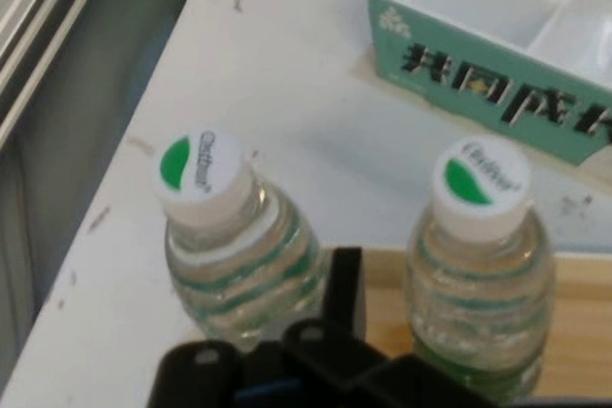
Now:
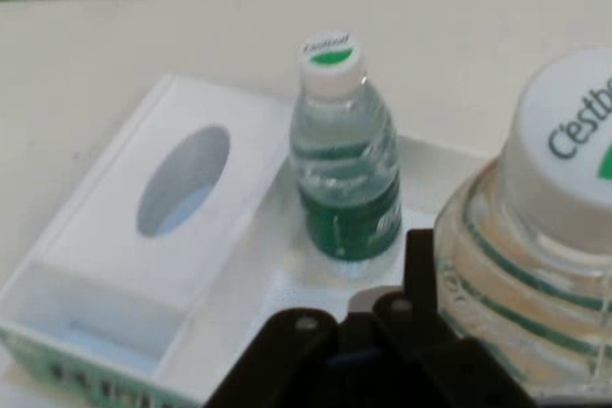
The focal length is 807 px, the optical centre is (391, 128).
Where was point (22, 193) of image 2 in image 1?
out of view
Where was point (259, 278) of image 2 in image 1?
[599, 11]
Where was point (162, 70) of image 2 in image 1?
out of view
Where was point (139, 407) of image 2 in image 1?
[489, 97]
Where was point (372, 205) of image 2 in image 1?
out of view
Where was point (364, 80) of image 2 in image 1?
out of view
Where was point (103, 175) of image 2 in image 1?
out of view
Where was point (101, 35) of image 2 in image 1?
out of view
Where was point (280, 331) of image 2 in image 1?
on the gripper
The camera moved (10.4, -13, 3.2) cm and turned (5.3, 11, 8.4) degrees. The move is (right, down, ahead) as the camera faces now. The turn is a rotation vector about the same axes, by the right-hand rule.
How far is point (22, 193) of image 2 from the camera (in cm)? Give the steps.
Match in image 1: out of view, so can't triangulate
Depth by eye ≈ 58.5 cm
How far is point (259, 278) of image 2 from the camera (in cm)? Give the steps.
Match in image 1: (599, 11)
Lens distortion: small
With the camera's turn undone = (599, 11) rotated by (-5.3, -11, -8.4) degrees = (426, 72)
Shift in y = 72 - 278 = -206 px
Pixels from centre = 72 - 128 = -56 px
Depth = (focal length * move down - pixels from centre * move ahead) / shift = (807 * (-13) - (-56) * 3.2) / (-206) = (-10491 - (-179.2)) / (-206) = -10311.8 / (-206) = 50.1 cm
